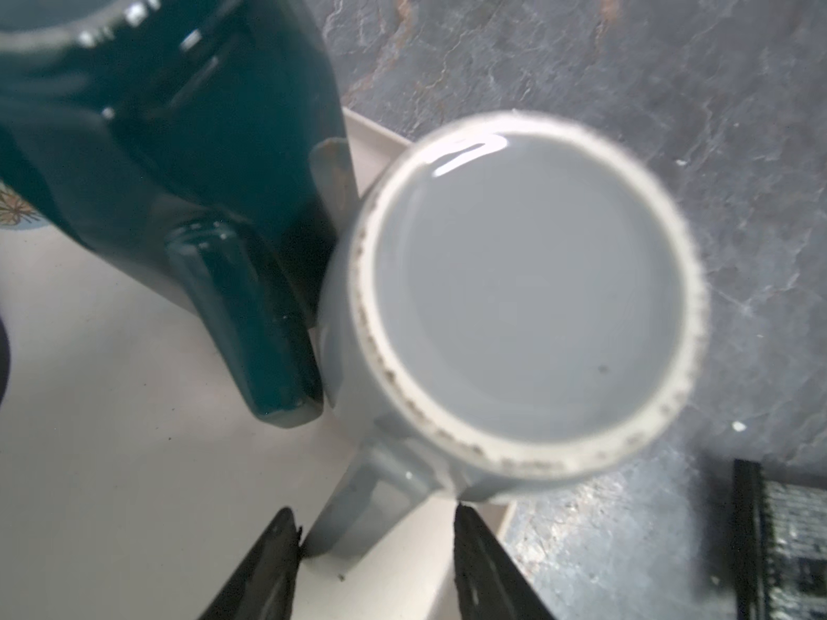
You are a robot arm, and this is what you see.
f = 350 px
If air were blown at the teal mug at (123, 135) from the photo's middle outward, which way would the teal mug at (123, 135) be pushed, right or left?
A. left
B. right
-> A
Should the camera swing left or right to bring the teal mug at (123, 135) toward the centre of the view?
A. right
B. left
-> B
